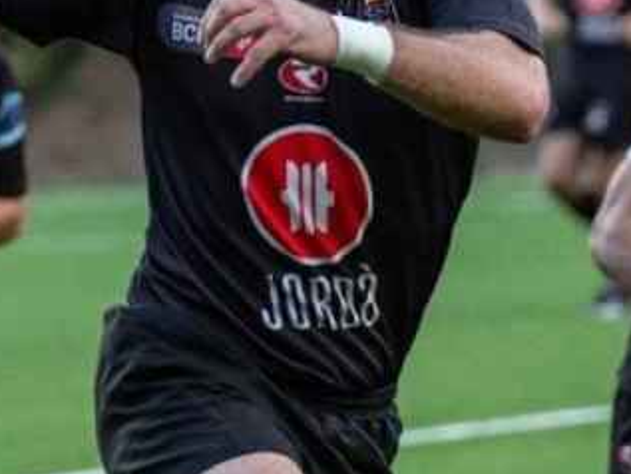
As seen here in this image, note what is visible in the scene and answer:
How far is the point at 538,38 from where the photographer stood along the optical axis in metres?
10.2

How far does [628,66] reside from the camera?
33.4 metres

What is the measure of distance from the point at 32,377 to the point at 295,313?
17743mm

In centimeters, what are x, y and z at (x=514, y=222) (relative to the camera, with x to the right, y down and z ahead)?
(149, -11, 4269)

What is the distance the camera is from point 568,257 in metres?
37.3

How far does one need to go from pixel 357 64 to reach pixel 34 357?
20.5 m

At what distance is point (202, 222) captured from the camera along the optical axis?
1060 cm

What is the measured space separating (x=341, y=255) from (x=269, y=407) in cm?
35

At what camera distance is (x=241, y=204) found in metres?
10.5

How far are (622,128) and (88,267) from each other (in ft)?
18.8

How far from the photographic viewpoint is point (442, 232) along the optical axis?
1072 centimetres

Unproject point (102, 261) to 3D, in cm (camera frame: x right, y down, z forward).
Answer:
(-144, 17, 3866)

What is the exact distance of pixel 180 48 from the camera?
34.9 ft

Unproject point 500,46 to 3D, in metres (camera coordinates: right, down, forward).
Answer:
(0.32, -0.33, 9.92)

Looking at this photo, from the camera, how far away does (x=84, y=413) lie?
84.3 feet

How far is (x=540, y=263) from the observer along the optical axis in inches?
1446
